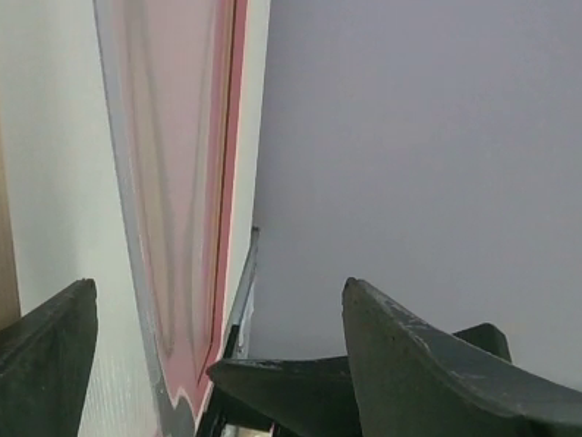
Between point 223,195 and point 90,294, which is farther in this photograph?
point 223,195

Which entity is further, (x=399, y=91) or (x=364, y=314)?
(x=399, y=91)

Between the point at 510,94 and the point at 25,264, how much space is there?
0.766 meters

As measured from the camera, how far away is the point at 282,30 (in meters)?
0.778

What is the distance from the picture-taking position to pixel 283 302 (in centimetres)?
100.3

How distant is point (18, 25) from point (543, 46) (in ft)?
2.512

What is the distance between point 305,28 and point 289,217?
0.298m

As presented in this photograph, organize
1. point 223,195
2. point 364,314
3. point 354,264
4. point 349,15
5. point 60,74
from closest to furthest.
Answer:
point 364,314 → point 60,74 → point 223,195 → point 349,15 → point 354,264

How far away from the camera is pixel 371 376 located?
0.409 feet

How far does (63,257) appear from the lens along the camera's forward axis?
188 millimetres

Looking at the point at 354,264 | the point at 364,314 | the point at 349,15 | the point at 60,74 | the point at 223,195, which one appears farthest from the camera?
the point at 354,264

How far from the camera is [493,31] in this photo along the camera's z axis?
76.8 centimetres

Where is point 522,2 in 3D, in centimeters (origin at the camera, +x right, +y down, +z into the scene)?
(28.8, -27.2, 74.8)

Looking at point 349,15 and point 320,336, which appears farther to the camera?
point 320,336

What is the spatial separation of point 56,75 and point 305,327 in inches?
35.19

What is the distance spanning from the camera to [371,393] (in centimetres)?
12.5

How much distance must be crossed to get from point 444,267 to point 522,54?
34.0 cm

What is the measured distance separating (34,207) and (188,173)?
0.633 ft

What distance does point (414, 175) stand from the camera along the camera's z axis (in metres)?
0.873

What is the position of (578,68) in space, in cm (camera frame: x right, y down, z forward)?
(37.0, -19.6, 78.2)

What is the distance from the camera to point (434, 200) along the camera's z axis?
889mm

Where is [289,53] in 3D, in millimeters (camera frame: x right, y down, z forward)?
(-3, -229, 793)

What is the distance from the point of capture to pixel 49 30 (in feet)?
0.507
